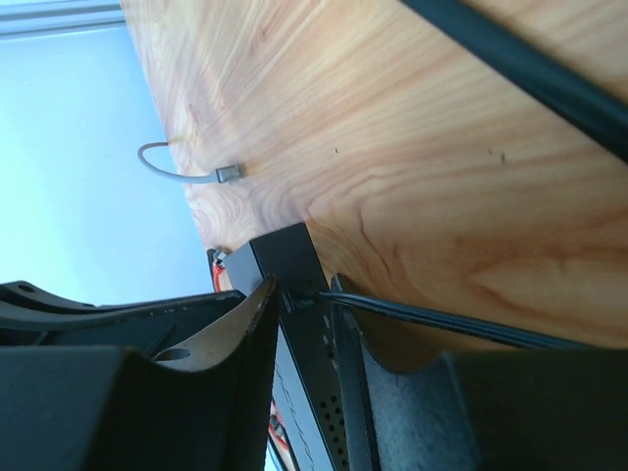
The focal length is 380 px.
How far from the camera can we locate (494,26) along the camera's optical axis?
5.7 cm

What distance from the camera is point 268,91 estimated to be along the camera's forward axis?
0.494 feet

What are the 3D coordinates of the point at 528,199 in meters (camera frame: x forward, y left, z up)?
(0.063, -0.037, 0.006)

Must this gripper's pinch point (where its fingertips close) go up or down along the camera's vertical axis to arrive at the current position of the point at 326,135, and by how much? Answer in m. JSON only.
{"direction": "up", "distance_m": 0.051}

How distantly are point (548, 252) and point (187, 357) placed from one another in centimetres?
6.5

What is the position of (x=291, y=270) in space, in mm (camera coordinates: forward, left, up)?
(155, 7, -15)

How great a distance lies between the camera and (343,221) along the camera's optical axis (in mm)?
128

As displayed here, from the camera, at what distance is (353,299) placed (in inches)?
4.50

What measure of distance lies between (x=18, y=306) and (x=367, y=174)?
16.5 cm

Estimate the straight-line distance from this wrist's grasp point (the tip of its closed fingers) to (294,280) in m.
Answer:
0.008

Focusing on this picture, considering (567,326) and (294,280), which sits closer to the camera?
(567,326)

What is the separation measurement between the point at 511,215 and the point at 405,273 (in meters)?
0.041

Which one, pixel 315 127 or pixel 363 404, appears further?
pixel 315 127

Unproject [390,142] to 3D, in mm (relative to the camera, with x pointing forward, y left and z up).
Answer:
(92, -19, 22)

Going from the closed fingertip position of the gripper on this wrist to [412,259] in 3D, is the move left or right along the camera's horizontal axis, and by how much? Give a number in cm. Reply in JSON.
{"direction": "right", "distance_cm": 2.8}

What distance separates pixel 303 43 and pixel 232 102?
0.097 metres

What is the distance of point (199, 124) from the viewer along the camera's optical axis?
0.989 feet

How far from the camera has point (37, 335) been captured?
6.30 inches

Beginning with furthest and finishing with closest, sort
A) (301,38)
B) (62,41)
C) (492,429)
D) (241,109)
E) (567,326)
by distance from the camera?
(62,41)
(241,109)
(301,38)
(567,326)
(492,429)

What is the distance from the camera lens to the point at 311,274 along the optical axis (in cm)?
15.7

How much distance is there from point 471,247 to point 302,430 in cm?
13.6

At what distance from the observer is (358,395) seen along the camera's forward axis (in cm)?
7.7

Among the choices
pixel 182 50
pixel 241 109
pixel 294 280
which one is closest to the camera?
pixel 294 280

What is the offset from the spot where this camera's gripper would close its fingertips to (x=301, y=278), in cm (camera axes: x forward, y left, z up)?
(0.7, 0.2, 0.2)

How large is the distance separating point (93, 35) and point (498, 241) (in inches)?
26.90

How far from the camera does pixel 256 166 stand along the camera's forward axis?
0.198m
